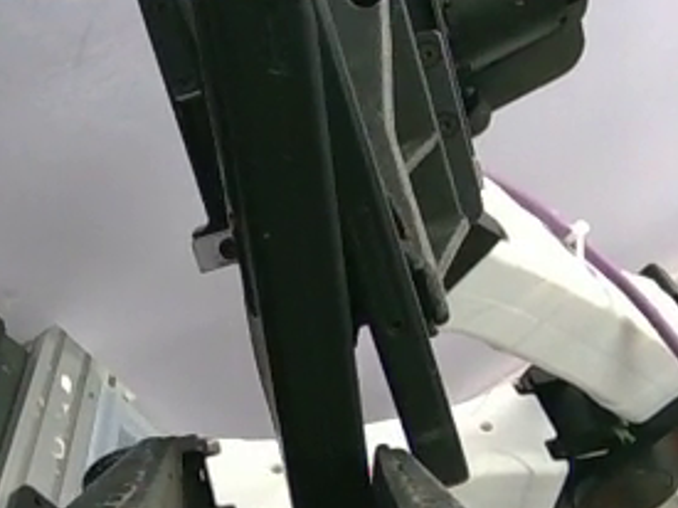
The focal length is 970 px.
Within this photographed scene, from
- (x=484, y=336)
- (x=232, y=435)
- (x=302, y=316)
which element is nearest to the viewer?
(x=302, y=316)

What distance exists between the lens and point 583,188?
2.526ft

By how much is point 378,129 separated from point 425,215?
0.175 ft

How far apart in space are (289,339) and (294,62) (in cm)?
4.0

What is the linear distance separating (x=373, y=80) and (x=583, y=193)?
0.592m

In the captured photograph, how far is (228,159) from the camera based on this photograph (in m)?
0.132

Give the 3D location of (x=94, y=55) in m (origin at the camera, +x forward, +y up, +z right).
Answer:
(0.666, 0.135, -0.167)

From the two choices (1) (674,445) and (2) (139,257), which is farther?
(2) (139,257)

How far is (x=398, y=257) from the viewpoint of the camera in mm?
150

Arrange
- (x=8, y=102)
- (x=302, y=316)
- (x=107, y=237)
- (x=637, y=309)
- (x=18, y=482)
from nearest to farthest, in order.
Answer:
(x=302, y=316) < (x=637, y=309) < (x=18, y=482) < (x=8, y=102) < (x=107, y=237)

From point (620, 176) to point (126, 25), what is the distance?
0.387 metres

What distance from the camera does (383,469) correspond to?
0.133m

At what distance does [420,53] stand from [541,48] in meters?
0.102

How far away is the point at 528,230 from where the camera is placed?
433 millimetres

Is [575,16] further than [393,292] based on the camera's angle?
Yes

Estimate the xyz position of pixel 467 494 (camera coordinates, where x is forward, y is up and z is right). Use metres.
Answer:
(0.516, -0.130, 0.069)

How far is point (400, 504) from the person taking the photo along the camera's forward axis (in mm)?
116

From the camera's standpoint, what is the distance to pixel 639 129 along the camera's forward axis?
74.8 centimetres

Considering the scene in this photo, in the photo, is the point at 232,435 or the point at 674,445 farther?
the point at 232,435

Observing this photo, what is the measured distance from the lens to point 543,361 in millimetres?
466

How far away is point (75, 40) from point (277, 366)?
56.7 cm

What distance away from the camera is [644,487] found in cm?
52.8

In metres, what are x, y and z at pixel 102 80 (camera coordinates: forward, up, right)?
(0.675, 0.120, -0.164)
